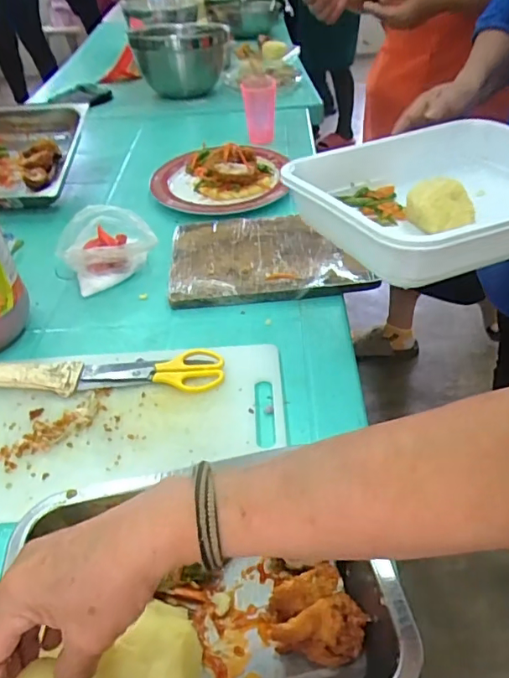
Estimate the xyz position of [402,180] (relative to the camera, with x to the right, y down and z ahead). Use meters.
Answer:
(0.188, -0.202, 0.657)

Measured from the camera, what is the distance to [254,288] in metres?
0.657

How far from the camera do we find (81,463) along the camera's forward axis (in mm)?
476

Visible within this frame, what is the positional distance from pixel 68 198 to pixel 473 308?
1.057 meters

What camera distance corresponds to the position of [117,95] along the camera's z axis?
134.1 centimetres

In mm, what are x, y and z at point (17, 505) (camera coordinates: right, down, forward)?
(-205, 144, 451)

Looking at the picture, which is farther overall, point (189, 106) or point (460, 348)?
point (460, 348)

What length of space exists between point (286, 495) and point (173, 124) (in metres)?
1.112

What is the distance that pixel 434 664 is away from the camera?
0.946m

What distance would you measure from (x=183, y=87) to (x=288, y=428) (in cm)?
100.2

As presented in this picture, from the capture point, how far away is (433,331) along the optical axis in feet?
4.847

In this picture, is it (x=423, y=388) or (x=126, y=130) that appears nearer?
(x=126, y=130)

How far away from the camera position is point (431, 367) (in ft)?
4.882

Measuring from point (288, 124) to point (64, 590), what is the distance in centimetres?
109.4

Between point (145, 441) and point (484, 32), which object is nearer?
point (145, 441)

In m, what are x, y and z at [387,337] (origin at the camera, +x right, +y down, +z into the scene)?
(0.387, -0.005, 1.498)

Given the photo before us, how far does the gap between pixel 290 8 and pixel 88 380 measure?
191.8cm

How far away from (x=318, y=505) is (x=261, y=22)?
187.2 cm

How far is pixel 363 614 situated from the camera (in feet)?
1.118

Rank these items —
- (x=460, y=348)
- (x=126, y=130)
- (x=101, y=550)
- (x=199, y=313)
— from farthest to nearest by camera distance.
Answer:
(x=460, y=348) → (x=126, y=130) → (x=199, y=313) → (x=101, y=550)

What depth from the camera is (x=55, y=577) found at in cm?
26.4

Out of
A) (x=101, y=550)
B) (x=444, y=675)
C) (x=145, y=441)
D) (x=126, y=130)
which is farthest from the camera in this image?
(x=126, y=130)

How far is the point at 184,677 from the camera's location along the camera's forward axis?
1.075ft
